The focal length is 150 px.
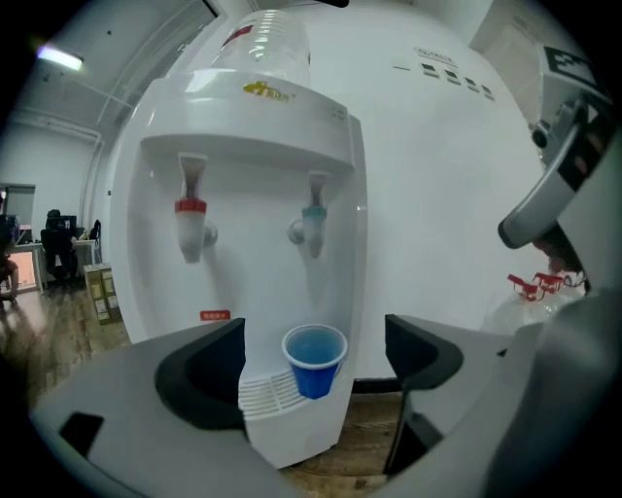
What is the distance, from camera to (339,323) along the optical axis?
0.21 meters

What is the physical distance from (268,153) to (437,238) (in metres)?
0.53

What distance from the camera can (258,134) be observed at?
117 mm

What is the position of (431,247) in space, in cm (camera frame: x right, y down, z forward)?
(38.9, -0.3, 40.2)

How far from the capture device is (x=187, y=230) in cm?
8.6

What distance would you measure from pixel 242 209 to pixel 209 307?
0.12 metres

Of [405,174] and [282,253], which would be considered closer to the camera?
[282,253]

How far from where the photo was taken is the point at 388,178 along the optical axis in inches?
16.01

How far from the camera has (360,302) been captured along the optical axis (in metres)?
0.21

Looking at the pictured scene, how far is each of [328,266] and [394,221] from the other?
33.2 cm

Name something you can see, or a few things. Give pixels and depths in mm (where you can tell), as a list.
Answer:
- blue tap (311, 227): 138 mm
- blue cup (313, 359)

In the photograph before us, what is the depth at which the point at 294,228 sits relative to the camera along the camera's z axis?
17.5 centimetres

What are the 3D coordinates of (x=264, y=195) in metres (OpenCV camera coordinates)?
(-0.054, -0.061, 0.158)

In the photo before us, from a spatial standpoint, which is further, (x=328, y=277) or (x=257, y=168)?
(x=328, y=277)

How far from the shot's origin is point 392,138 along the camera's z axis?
38.5 cm

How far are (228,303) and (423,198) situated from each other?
56.0cm

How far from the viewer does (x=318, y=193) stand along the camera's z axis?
0.444 ft

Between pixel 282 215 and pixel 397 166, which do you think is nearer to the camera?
pixel 282 215
